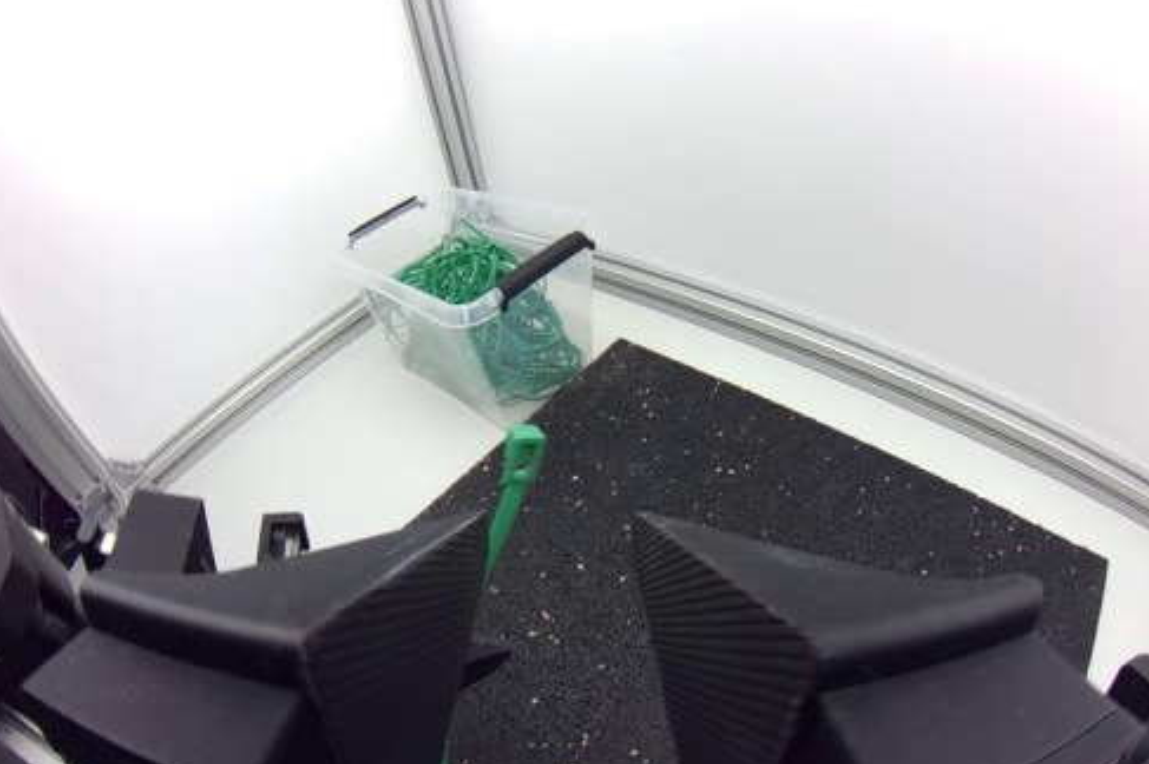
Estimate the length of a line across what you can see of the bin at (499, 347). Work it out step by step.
Physical size ≈ 25.0 cm
Edges: (358, 282), (591, 329)
Size in pixels = √((591 - 358)² + (329 - 282)²) = 238 px
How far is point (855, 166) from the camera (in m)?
0.429
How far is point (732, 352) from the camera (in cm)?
59.5
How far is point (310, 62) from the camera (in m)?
0.559
